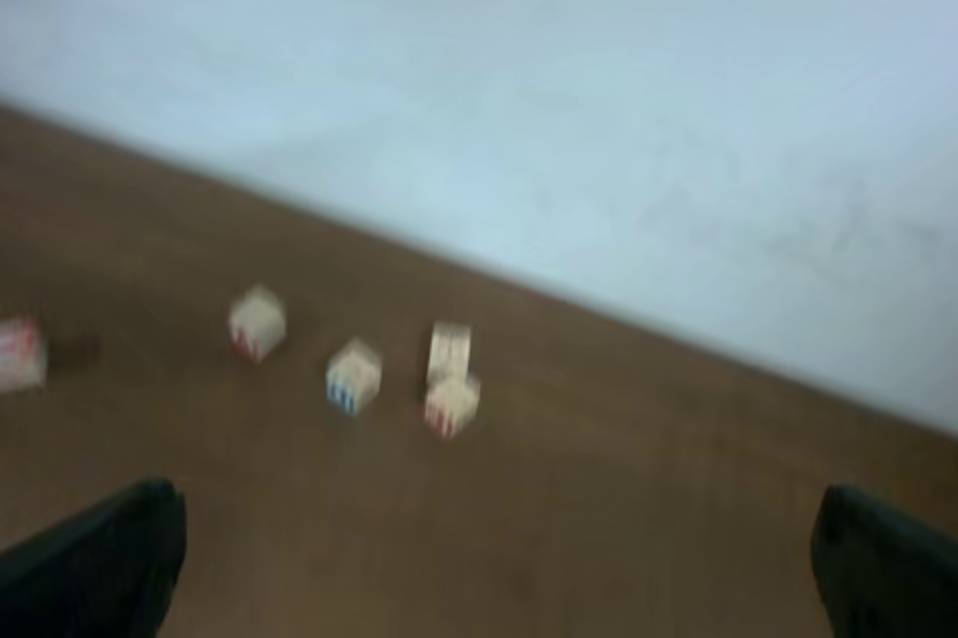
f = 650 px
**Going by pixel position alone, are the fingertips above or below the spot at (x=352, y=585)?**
Above.

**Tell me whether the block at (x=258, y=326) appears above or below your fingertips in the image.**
Above.

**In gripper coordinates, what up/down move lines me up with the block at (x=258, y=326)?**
Down: 0.174 m.

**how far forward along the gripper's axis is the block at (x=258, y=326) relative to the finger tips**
Roughly 0.369 m.

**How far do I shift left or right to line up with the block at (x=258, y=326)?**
Left: 0.187 m.

